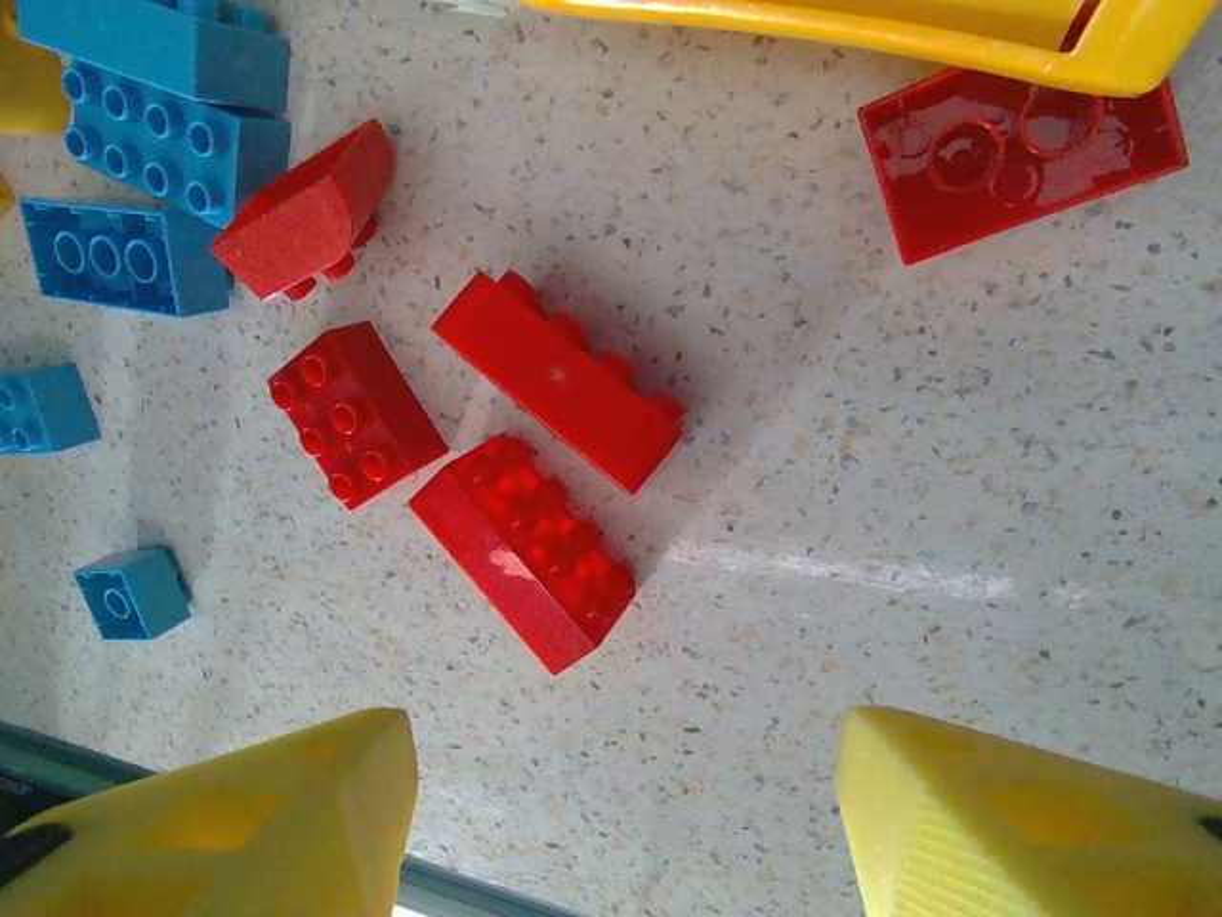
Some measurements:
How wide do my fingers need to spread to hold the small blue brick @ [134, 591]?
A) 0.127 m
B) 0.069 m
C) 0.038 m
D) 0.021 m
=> C) 0.038 m
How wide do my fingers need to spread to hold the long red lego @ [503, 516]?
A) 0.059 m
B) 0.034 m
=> B) 0.034 m
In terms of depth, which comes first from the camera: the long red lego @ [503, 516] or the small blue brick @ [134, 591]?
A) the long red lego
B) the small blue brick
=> A) the long red lego
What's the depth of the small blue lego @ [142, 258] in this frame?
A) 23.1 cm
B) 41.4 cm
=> A) 23.1 cm
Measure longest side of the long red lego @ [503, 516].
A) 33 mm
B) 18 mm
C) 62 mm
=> C) 62 mm
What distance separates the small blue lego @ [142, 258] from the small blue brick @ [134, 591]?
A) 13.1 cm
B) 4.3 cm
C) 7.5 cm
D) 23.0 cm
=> A) 13.1 cm
